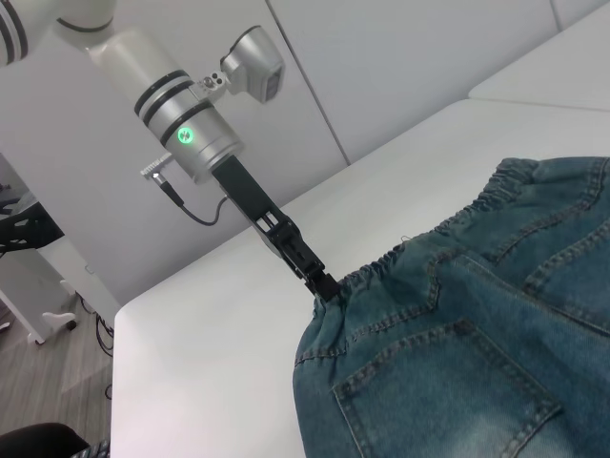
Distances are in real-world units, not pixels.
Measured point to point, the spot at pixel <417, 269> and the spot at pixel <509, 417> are 6 inches apart.
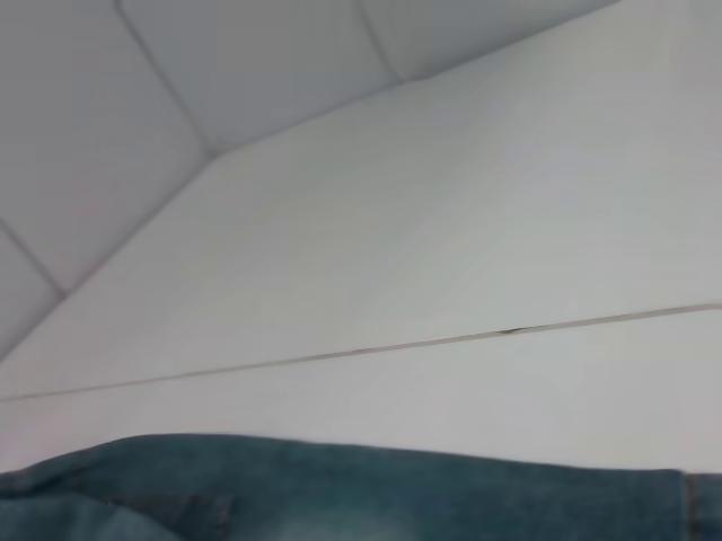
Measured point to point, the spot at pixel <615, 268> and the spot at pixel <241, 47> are 28 inches apart.
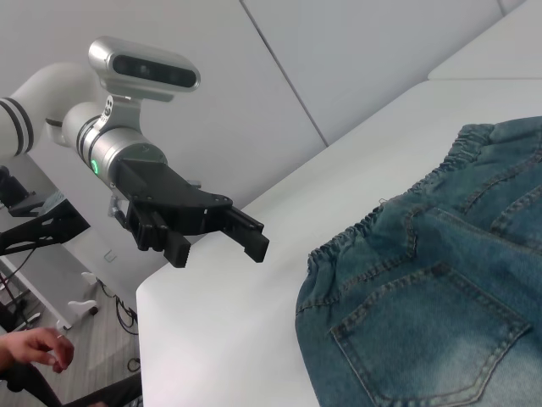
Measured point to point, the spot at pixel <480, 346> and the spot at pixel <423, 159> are 12 inches apart.
